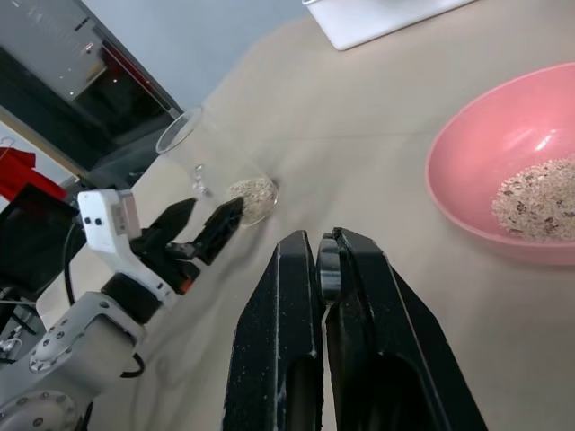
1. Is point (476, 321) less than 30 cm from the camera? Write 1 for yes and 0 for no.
1
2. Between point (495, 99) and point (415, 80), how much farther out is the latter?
About 13.8 cm.
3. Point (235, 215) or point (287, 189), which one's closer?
Point (235, 215).
